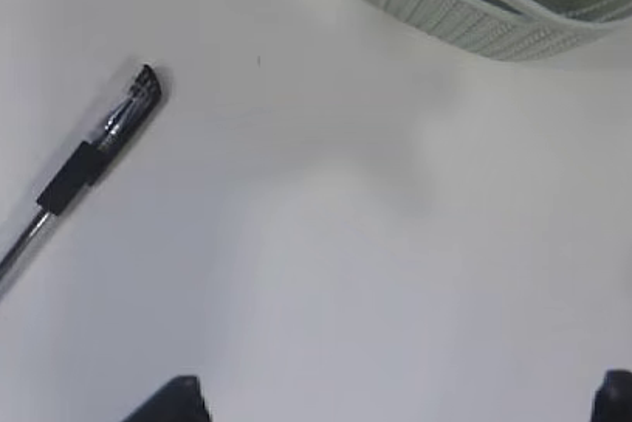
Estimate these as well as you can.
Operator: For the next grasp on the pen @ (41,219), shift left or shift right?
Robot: left
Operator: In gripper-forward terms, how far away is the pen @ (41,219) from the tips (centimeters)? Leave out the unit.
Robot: 17.6
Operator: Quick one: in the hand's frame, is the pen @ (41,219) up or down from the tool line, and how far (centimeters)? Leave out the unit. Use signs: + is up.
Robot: -4.4
